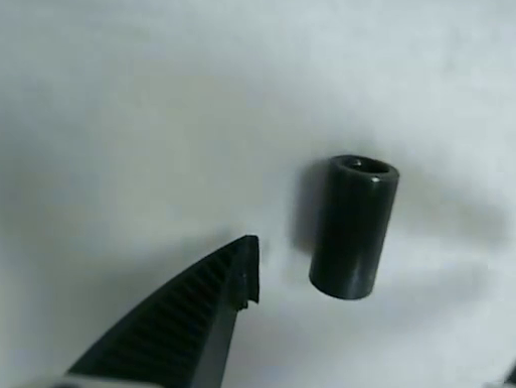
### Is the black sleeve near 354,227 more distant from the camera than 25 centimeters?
No

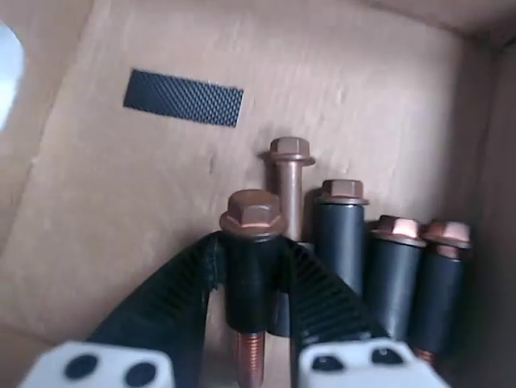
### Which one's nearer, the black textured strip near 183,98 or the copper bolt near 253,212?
The copper bolt is closest.

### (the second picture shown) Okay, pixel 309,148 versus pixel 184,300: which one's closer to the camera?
Pixel 184,300 sits closer.

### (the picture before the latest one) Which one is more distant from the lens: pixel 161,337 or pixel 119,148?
Pixel 119,148 is more distant.

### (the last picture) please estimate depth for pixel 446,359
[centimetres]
Its depth is about 13.6 centimeters.

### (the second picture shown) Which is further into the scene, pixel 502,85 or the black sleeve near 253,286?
I'd go with pixel 502,85.

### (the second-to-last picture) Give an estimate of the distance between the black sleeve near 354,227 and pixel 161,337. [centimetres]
Looks like 4.8 centimeters.

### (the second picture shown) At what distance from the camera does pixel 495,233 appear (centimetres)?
I'd estimate 13.1 centimeters.

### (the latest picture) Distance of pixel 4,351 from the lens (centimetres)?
I'd estimate 14.7 centimeters.

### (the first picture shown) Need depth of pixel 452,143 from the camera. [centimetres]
It's 11.2 centimeters away.

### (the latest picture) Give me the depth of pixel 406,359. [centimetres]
It's about 7.6 centimeters away.

